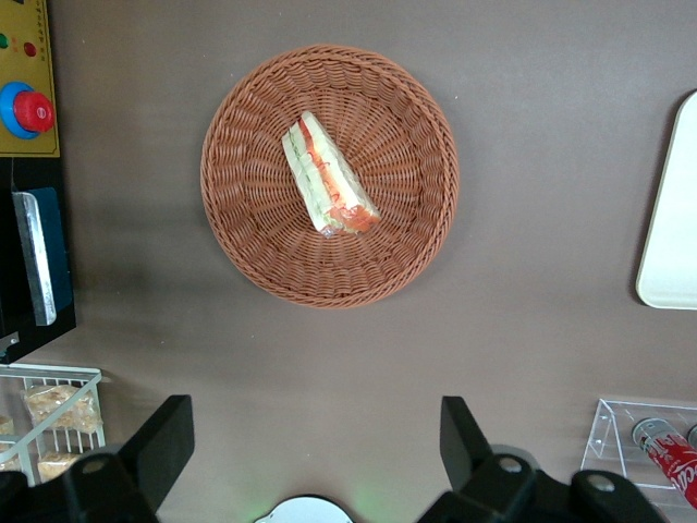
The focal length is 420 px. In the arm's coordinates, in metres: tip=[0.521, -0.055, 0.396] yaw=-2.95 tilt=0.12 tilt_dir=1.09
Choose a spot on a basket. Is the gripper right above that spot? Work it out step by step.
Basket: pixel (383, 120)
Where the gripper would land: (363, 230)
Error right in the image ~ 0.024 m
Error up in the image ~ 0.130 m
Image right, in the arm's axes = (cos(yaw), sin(yaw)) = (cos(-2.95), sin(-2.95)) = (-0.982, -0.190)
Image up, in the arm's axes = (-sin(yaw), cos(yaw)) = (0.190, -0.982)
Move = error right * image right + error up * image up = 0.024 * (-0.982, -0.190) + 0.130 * (0.190, -0.982) = (0.001, -0.132) m
Goal = tip + move = (0.521, -0.055) + (0.001, -0.132) = (0.522, -0.187) m
Length of the move = sqrt(0.001**2 + (-0.132)**2) = 0.132 m
Lined up (within 0.02 m)? 0.132 >= 0.02, so no
